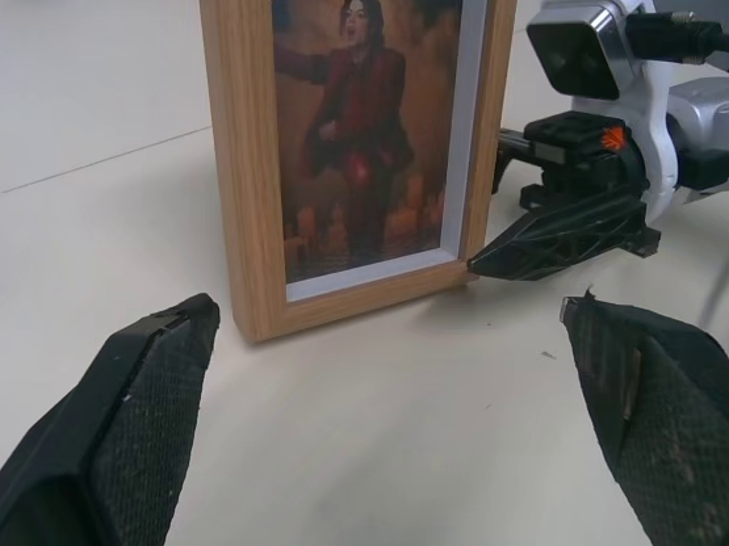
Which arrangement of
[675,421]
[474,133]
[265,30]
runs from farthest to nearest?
[474,133], [265,30], [675,421]

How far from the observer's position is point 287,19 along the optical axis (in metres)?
0.162

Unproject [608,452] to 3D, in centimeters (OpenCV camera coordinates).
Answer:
(4.0, 2.9, 8.5)

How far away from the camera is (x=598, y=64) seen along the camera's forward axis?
214 millimetres

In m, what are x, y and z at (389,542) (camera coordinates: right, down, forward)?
(0.008, 0.089, 0.170)

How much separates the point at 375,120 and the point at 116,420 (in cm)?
16.0

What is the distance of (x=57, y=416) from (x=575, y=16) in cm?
22.3

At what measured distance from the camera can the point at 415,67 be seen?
7.75 inches

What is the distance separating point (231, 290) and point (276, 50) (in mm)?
95

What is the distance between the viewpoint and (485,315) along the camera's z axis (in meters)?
0.248

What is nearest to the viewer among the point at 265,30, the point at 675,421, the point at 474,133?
the point at 675,421

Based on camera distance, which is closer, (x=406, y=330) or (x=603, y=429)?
(x=603, y=429)

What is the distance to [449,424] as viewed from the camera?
20.6 cm

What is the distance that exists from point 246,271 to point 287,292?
2.3cm

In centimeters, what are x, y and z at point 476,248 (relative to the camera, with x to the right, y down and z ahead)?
(5.2, -1.1, 24.6)

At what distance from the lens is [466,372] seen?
225 millimetres

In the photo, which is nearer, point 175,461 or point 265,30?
point 175,461

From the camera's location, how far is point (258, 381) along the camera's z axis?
0.201 metres

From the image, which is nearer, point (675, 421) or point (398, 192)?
point (675, 421)

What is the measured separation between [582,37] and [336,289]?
5.60 inches

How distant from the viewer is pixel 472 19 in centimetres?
19.6

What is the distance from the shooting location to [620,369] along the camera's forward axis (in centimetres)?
8.1

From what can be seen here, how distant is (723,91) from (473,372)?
0.180 metres
